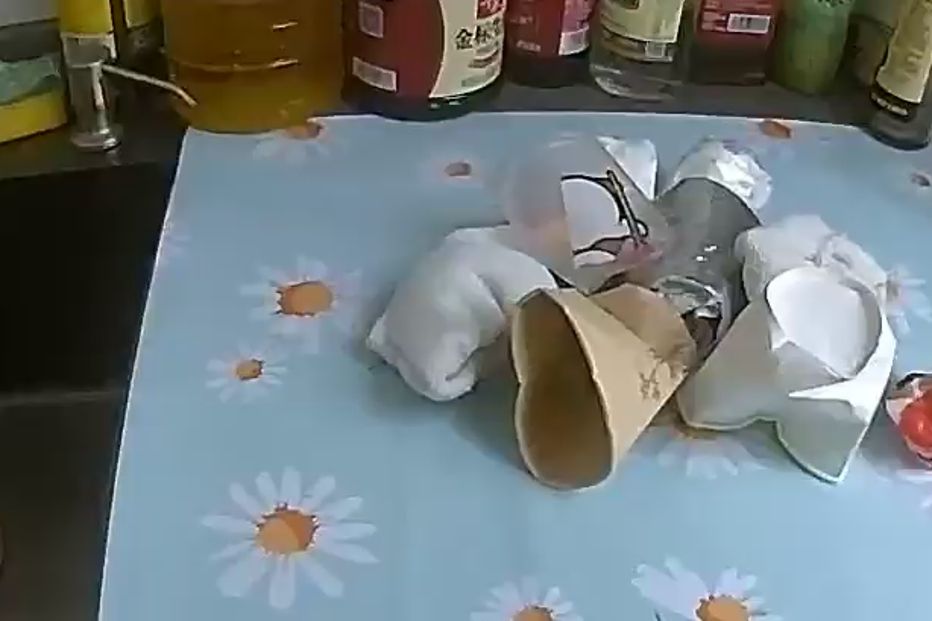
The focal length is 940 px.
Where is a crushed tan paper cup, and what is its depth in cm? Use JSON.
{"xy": [609, 359], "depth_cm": 35.1}
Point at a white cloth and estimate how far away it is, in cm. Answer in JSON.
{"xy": [466, 290], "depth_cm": 39.6}
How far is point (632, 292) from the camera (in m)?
0.400
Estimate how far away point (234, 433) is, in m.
0.394
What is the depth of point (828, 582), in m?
0.368
